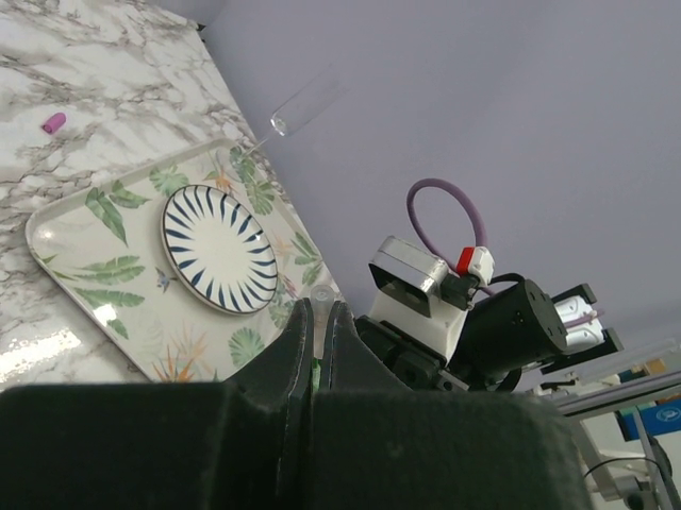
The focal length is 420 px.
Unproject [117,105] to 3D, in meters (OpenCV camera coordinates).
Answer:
(-0.316, -0.216, 0.578)

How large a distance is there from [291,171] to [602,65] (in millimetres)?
600

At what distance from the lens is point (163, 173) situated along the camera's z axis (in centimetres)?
58.4

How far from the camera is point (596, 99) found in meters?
0.681

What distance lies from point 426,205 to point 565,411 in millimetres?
458

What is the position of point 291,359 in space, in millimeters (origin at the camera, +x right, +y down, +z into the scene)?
(-11, 22, 91)

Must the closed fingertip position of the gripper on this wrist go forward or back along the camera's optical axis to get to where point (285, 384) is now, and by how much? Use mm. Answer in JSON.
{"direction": "back", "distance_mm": 73}

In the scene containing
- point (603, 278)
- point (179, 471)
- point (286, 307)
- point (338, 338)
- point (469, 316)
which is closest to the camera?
point (179, 471)

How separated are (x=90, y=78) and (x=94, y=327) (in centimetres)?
35.9

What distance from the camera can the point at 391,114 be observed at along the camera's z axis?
0.808m

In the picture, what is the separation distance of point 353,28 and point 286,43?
14.8cm

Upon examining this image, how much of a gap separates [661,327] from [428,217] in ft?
1.475

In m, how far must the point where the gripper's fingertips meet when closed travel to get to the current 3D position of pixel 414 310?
0.120

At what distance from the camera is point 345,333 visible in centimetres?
10.9

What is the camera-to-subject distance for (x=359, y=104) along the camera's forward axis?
32.58 inches

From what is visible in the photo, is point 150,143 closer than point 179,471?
No

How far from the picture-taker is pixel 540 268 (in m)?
0.770

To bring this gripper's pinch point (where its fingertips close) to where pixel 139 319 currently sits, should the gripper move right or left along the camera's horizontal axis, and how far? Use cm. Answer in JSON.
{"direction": "left", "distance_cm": 21.6}

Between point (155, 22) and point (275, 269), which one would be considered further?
point (155, 22)

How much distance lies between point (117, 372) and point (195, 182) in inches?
12.52

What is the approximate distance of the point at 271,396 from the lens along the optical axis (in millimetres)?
68

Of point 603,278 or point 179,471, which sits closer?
point 179,471

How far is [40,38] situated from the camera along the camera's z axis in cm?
52.1

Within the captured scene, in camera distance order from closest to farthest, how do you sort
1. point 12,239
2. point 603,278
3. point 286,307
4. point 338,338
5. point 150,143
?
1. point 338,338
2. point 12,239
3. point 150,143
4. point 286,307
5. point 603,278

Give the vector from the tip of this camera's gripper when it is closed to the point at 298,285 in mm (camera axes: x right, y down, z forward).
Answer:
(-73, 26, 586)

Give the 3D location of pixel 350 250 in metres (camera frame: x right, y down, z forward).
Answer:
(0.015, -0.021, 0.893)

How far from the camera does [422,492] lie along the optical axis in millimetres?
28
